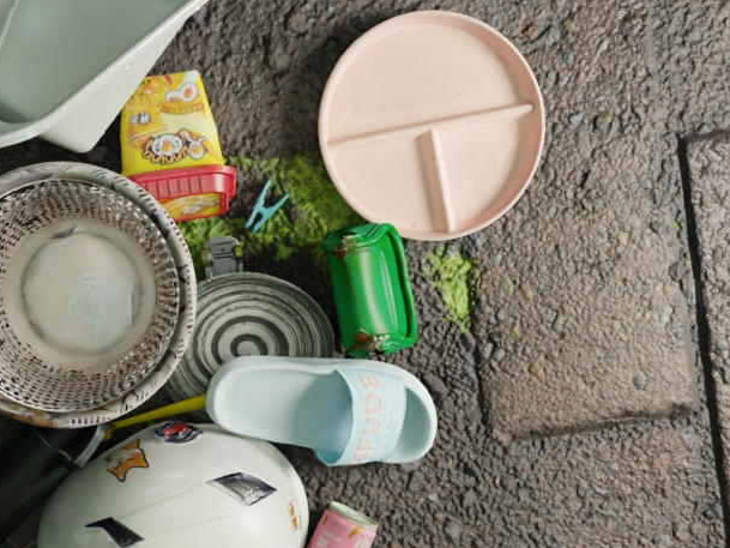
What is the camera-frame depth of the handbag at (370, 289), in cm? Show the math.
Opposite edges: (359, 224), (384, 353)
Real size parallel to the image plane ≈ 12.8 cm
Size in the image = √((384 − 359)² + (353 − 224)²) = 131 px
Focal length ≈ 1100 px
Depth = focal length × real size / size in the image = 1100 × 12.8 / 131 = 107.5 cm
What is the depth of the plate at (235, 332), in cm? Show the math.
Opposite edges: (164, 387), (335, 337)
Real size parallel to the image plane ≈ 17.8 cm
Size in the image = √((335 − 164)² + (387 − 337)²) = 178 px
Depth = focal length × real size / size in the image = 1100 × 17.8 / 178 = 110.0 cm
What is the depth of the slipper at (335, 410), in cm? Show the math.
Opposite edges: (204, 406), (436, 413)
Real size parallel to the image plane ≈ 22.7 cm
Size in the image = √((436 − 204)² + (413 − 406)²) = 232 px
Depth = focal length × real size / size in the image = 1100 × 22.7 / 232 = 107.6 cm
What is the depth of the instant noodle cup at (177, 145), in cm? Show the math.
Opposite edges: (177, 72), (177, 221)
Real size parallel to the image plane ≈ 14.5 cm
Size in the image = 221 − 72 = 149 px
Depth = focal length × real size / size in the image = 1100 × 14.5 / 149 = 107.0 cm
